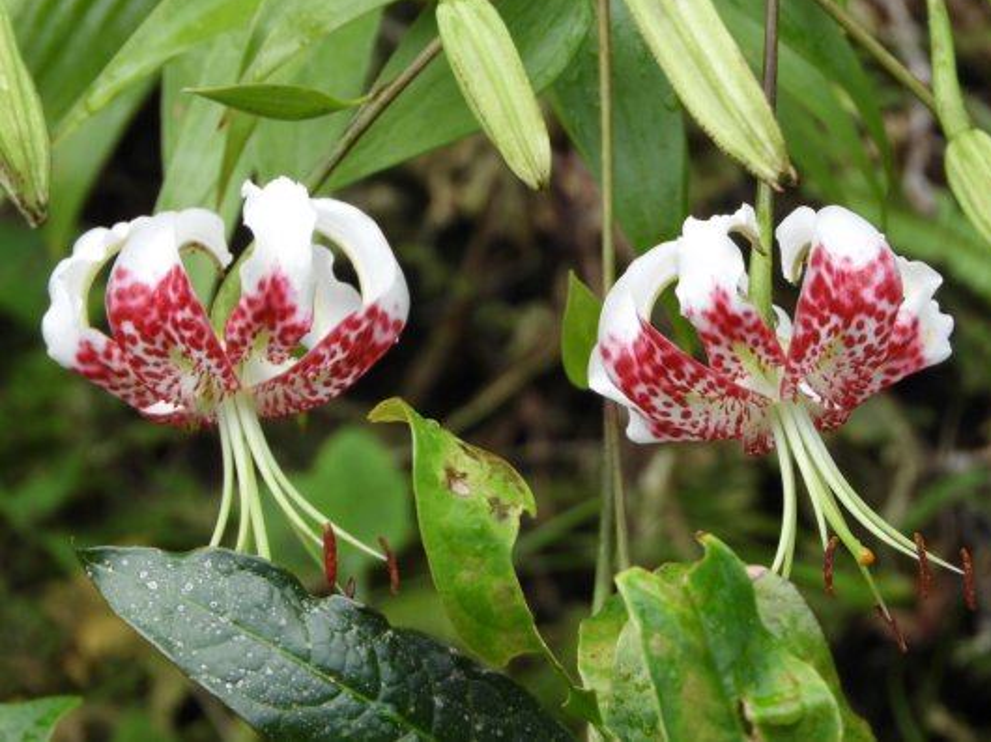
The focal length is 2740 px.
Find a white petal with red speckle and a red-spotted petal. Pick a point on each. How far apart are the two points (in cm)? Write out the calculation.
White petal with red speckle: at (273, 273), depth ≈ 48.4 cm
Red-spotted petal: at (350, 324), depth ≈ 50.1 cm
Difference in the image plane ≈ 1.5 cm
Depth difference = 50.1 − 48.4 = 1.7 cm
Total distance = √(difference in the image plane² + depth difference²) = √(1.5² + 1.7²) = 2.3 cm
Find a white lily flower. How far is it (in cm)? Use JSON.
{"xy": [257, 339], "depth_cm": 49.8}
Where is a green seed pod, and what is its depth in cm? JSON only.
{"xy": [698, 49], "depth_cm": 46.1}
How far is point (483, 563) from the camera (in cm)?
45.8
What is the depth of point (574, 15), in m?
0.548
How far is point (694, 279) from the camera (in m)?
0.473
